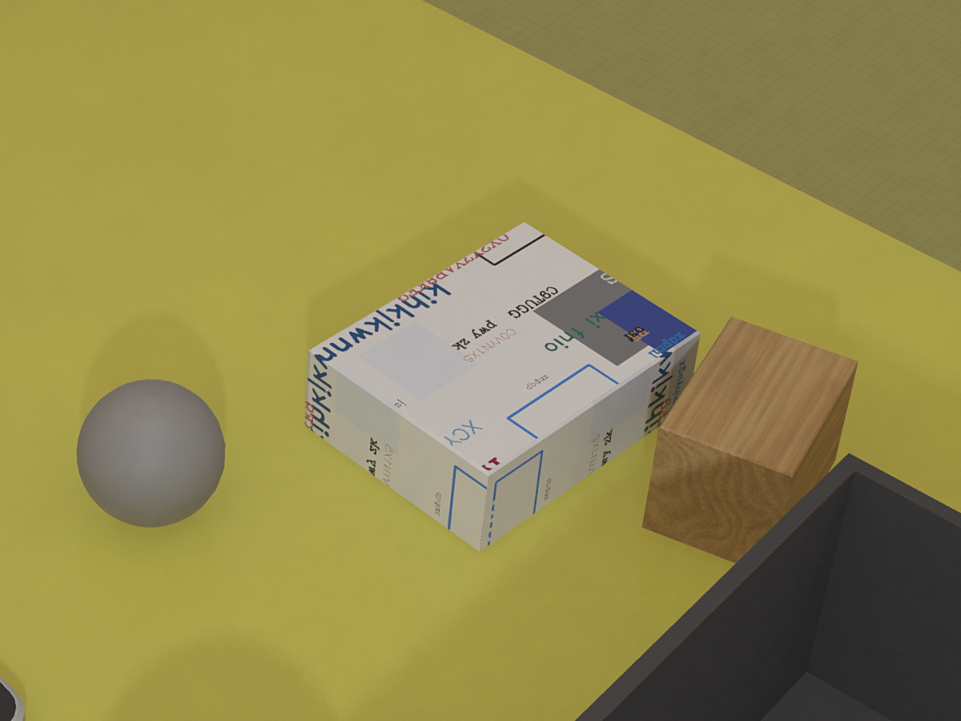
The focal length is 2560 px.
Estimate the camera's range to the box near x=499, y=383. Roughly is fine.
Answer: Depth: 71 cm.
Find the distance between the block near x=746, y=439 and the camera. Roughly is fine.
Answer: It's 69 cm away.
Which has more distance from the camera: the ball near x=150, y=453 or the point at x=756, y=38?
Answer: I think the point at x=756, y=38.
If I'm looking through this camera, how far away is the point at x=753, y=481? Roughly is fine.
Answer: Looks like 68 cm.
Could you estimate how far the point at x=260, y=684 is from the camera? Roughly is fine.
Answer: Looks like 66 cm.
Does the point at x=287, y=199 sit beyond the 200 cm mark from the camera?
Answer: No
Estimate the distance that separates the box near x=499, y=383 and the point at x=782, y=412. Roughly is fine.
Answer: It's about 8 cm.
